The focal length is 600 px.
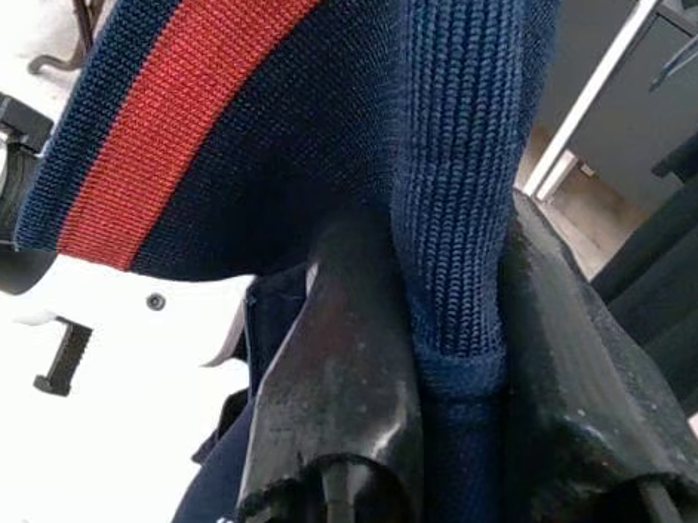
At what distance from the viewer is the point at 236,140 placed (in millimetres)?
86

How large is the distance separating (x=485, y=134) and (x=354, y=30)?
0.099ft

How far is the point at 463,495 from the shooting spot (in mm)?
62

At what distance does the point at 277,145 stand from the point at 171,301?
14.5cm

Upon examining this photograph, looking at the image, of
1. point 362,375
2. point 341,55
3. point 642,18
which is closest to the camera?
point 362,375

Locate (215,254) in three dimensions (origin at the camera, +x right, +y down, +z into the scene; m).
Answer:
(-0.023, -0.001, 0.102)

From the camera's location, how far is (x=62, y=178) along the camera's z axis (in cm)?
8.6

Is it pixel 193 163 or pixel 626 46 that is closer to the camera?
pixel 193 163

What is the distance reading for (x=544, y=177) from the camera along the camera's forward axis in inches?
33.31

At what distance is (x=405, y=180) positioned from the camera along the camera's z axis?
6.1 centimetres

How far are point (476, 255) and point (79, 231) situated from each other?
63mm

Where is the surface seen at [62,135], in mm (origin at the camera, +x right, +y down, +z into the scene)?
(-40, -18, 83)

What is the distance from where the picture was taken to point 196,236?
9.7cm

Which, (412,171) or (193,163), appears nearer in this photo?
(412,171)

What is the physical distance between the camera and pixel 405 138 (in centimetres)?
6.0

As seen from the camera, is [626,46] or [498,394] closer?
[498,394]

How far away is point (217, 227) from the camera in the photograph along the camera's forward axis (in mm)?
97

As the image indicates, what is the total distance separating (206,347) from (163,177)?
144mm

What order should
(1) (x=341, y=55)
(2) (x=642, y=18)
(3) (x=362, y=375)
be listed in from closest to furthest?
(3) (x=362, y=375) < (1) (x=341, y=55) < (2) (x=642, y=18)

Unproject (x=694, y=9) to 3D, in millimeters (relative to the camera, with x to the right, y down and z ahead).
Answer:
(535, -390, 930)

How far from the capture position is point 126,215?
90 mm
